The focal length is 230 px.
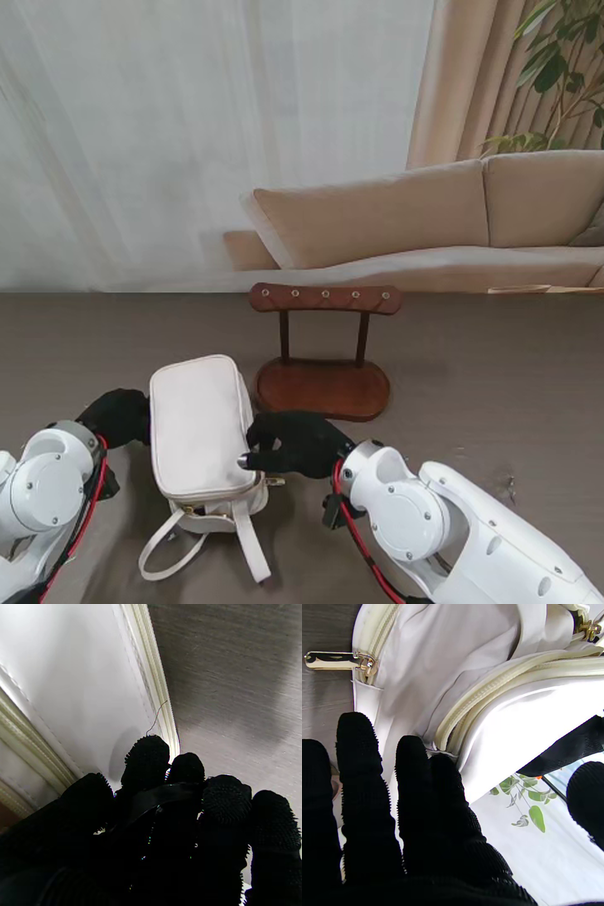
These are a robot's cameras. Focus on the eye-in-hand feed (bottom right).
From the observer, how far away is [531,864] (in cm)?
71.5

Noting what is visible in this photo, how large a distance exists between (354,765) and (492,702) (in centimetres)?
7.2

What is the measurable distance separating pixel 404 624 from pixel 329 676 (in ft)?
0.188

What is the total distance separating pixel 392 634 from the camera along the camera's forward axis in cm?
12.3

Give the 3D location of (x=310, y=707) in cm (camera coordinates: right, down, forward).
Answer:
(-9.7, -3.3, 14.3)

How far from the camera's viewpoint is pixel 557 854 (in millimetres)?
804

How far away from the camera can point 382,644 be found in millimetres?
126

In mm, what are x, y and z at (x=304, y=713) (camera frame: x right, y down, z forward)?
(-101, -29, 142)

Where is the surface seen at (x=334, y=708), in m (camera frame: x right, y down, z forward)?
(-0.089, -0.036, 0.162)

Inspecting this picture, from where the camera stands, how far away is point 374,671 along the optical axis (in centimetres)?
13.5

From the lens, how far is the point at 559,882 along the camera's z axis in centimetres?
72.4

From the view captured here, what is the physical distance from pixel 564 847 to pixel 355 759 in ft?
3.001

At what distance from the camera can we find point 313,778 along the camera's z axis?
8.6cm

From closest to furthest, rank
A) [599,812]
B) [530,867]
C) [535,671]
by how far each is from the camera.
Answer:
[599,812]
[535,671]
[530,867]

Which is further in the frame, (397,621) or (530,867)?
(530,867)

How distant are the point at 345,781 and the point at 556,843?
89.4cm

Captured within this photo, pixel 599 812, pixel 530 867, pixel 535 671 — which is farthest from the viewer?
pixel 530 867

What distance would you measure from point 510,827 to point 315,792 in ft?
2.496

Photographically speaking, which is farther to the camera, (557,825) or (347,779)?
(557,825)

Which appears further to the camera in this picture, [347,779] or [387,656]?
[387,656]

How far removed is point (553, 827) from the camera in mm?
889

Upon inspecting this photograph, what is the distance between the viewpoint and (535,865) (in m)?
0.723

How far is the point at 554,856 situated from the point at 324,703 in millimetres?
844
